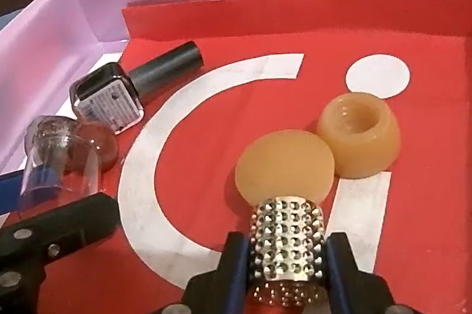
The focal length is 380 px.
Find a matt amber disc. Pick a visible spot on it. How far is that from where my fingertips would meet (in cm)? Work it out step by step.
Where the fingertips would meet: pixel (288, 252), depth ≈ 12.9 cm
Matt amber disc: pixel (284, 167), depth ≈ 14.2 cm
Forward = object depth − fingertip depth = 14.2 − 12.9 = 1.3 cm
Right of the fingertips ≈ -0.1 cm
Down from the fingertips ≈ -3.0 cm
Straight-line distance = √(forward² + right² + down²) = √(1.3² + (-0.1)² + (-3.0)²) = 3.3 cm
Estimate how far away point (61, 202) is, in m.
0.144
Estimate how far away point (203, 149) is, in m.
0.179
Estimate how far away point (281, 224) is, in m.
0.123
